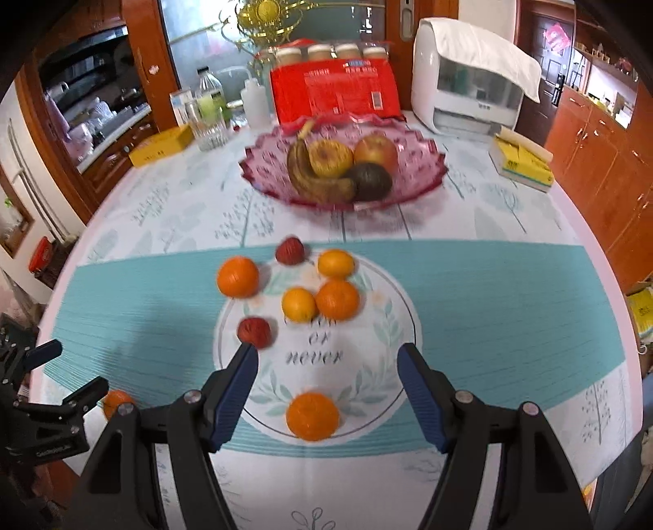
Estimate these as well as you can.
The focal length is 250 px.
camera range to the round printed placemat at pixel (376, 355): 8.6 in
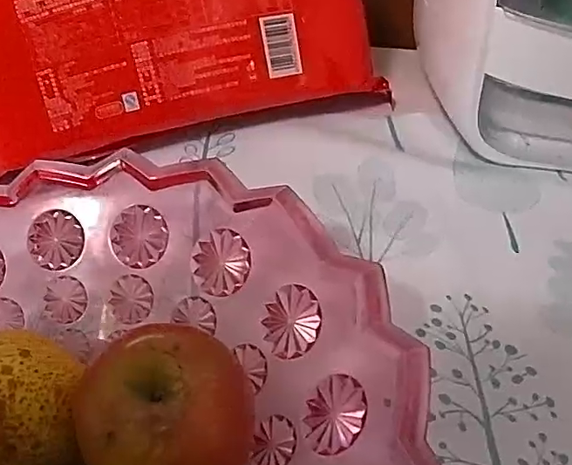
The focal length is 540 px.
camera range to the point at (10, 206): 9.3 in
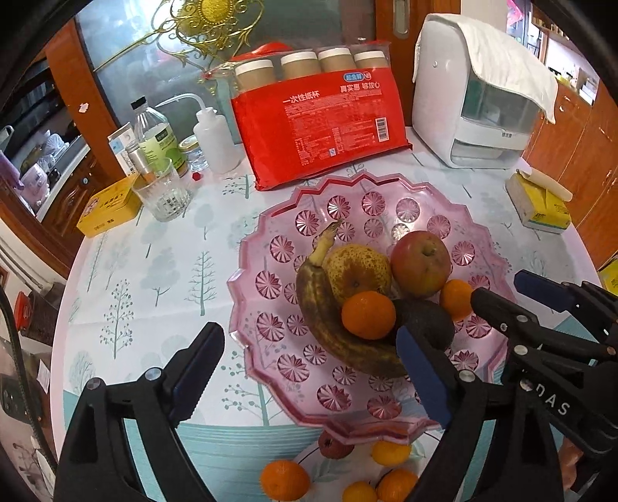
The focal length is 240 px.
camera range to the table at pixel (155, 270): 12.1 in
